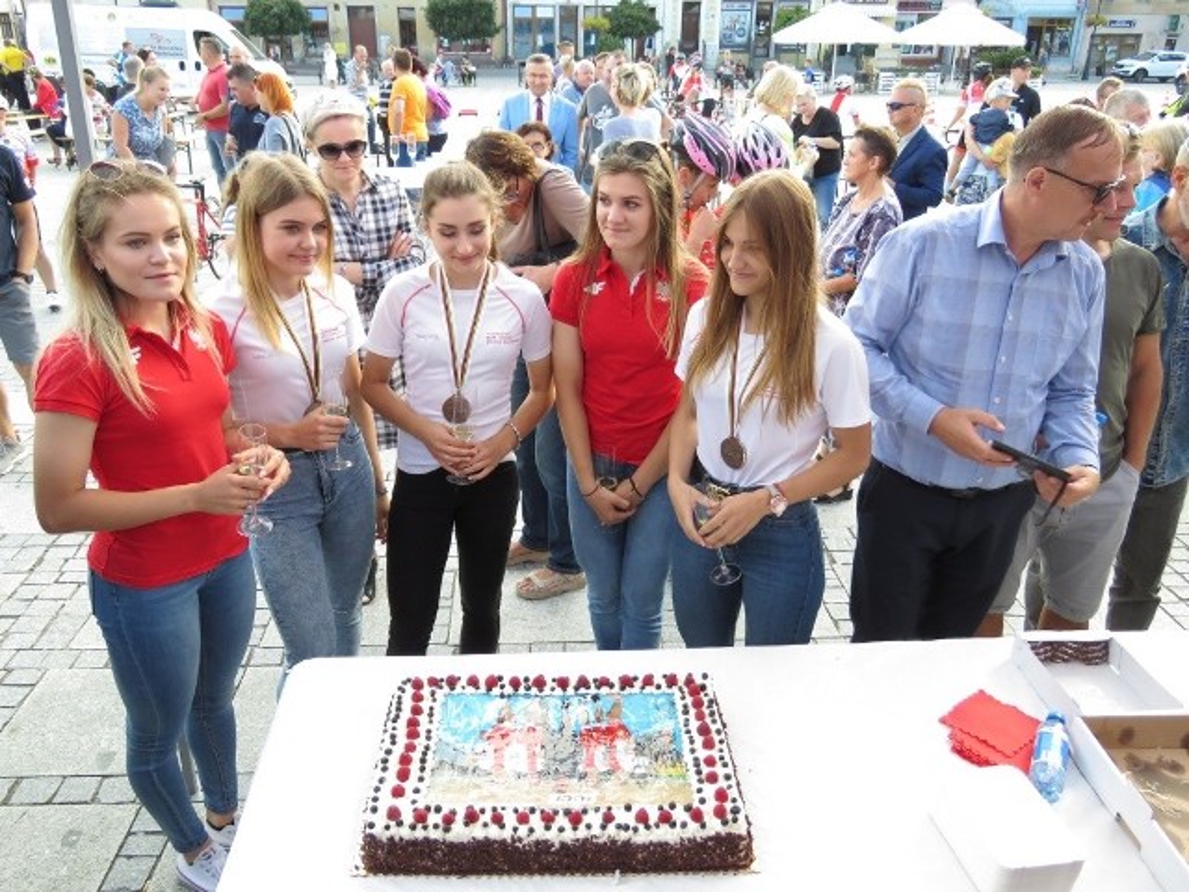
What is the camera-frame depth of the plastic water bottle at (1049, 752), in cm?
172.9
